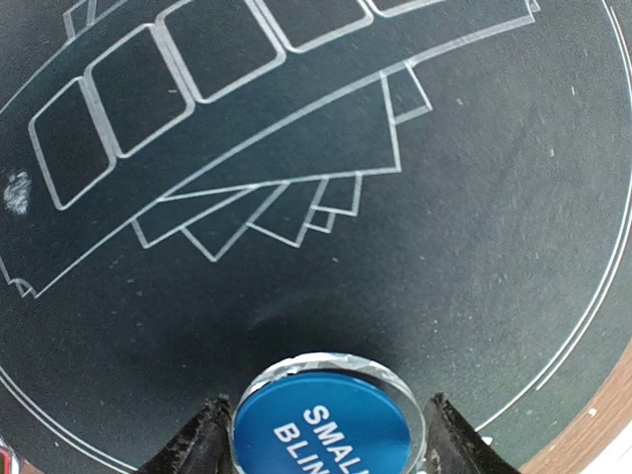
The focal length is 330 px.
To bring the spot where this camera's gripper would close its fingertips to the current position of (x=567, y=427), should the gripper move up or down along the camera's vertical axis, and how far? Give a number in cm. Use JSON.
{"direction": "down", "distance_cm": 4.5}

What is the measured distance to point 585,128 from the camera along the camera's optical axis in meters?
0.108

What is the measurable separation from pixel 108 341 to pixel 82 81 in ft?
0.342

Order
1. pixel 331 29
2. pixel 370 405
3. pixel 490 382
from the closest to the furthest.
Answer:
1. pixel 370 405
2. pixel 331 29
3. pixel 490 382

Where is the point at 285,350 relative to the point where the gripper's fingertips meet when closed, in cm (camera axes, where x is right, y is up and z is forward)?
(-1.5, 1.6, 2.0)

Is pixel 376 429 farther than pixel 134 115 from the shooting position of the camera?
No

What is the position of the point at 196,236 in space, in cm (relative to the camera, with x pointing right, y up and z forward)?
(-4.4, 0.4, 10.7)

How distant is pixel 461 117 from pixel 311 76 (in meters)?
0.054

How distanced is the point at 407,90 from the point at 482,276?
72 mm

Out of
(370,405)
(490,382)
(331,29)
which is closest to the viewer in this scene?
(370,405)

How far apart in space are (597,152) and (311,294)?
139 millimetres

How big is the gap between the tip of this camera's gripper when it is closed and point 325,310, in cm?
3.6

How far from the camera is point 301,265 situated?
110 millimetres

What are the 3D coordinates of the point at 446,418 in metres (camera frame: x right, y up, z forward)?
(0.032, -0.046, 0.077)

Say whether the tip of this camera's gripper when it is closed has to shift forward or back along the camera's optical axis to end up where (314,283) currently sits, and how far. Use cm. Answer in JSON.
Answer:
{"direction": "forward", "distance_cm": 1.7}

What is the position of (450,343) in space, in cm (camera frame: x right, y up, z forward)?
(4.7, -3.6, 11.6)

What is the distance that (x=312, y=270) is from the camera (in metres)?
0.110

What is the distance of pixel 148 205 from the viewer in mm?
104

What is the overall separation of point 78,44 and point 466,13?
0.158 metres

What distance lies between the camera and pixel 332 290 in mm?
111

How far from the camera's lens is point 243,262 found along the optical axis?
10.8 cm

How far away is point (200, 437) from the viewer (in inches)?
2.78

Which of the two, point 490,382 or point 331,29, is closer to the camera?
point 331,29

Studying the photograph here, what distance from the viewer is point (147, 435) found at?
0.380 feet

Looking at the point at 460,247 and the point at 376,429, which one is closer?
the point at 376,429

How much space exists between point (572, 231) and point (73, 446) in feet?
0.846

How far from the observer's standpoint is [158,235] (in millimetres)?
106
